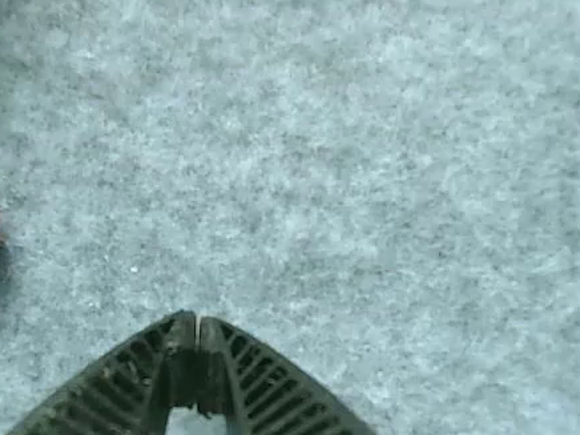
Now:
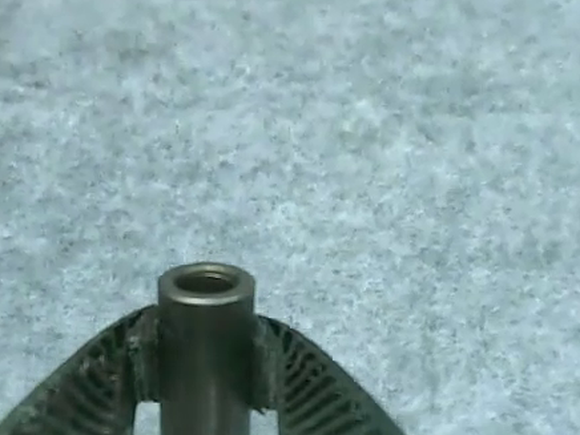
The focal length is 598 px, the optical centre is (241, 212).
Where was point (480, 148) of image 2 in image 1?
out of view
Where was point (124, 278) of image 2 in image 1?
[214, 108]
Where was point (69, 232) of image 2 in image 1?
[157, 58]
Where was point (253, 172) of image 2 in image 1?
[362, 3]
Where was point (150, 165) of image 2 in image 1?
out of view
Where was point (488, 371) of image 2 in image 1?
out of view
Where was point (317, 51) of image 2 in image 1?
out of view
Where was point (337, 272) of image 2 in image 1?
[457, 109]
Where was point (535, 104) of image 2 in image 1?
out of view
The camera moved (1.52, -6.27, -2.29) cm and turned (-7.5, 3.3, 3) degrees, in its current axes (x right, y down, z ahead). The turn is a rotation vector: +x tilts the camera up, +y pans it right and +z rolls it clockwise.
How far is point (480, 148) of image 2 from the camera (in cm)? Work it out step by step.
Match in image 1: out of view, so can't triangulate
Depth: about 16.9 cm
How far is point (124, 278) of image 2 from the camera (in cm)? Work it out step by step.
Match in image 1: (214, 108)
Lens distortion: small
With the camera's turn undone = (214, 108) rotated by (7.5, -3.3, -3) degrees = (170, 27)
Disparity in y = 27 - 278 = -251 px
Pixels from centre = 27 - 212 = -185 px
Depth = (focal length * move down - pixels from centre * move ahead) / disparity = (598 * (-6.27) - (-185) * (-2.29)) / (-251) = (-3749.46 - 423.65) / (-251) = -4173.11 / (-251) = 16.6 cm
